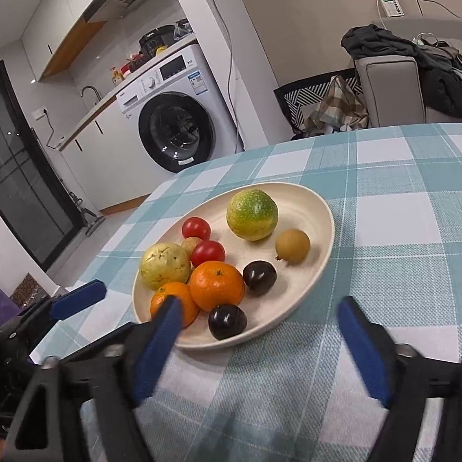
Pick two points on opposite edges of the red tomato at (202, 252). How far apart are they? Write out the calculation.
True size ≈ 3.0 cm
Endpoints: (191, 255), (223, 248)
Size in the image = √((223 − 191)² + (255 − 248)²) = 33 px
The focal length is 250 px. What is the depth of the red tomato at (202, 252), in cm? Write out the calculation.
Distance = focal length × true size / size in the image = 250 × 3.0 / 33 = 22.7 cm
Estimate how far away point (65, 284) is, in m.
1.478
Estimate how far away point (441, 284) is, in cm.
13.6
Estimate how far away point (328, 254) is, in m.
0.162
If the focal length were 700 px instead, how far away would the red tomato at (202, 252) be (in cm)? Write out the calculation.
Distance = focal length × true size / size in the image = 700 × 3.0 / 33 = 63.6 cm
